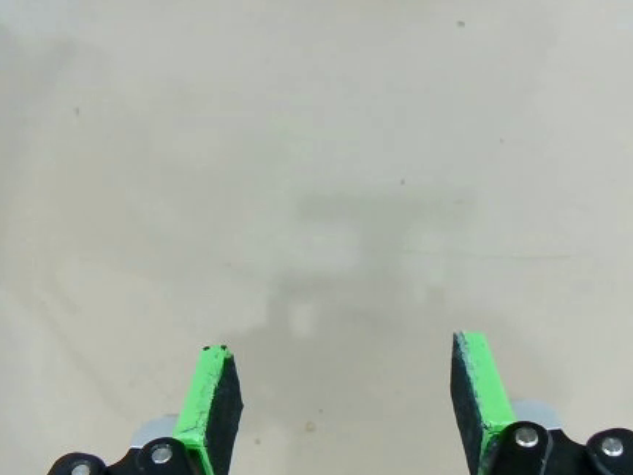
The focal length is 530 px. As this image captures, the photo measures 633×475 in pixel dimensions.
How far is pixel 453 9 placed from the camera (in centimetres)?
24.0

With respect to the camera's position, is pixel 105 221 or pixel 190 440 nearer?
pixel 190 440

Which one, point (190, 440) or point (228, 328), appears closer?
point (190, 440)

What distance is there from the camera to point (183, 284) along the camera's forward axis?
0.24m

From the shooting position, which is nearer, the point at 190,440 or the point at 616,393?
the point at 190,440

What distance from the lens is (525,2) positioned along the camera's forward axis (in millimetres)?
239

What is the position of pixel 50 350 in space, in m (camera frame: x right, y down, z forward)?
(-0.137, 0.057, 0.244)

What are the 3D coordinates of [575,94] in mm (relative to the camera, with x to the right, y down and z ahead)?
(129, -73, 238)

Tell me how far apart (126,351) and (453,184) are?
0.576 ft

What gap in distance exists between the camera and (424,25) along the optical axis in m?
0.24

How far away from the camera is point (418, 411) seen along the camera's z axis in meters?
0.24

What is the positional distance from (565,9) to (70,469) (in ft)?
0.93

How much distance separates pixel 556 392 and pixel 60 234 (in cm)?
25.9

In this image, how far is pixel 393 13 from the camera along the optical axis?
0.24 metres

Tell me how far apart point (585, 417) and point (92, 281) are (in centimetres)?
25.7

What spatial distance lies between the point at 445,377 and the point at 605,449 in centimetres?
15.5

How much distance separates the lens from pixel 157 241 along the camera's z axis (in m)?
0.24

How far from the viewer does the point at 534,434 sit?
92 mm

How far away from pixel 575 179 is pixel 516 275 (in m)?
0.06

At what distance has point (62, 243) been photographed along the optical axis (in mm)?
245

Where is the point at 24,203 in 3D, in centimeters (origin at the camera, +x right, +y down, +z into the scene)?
(-15.2, -1.8, 24.6)
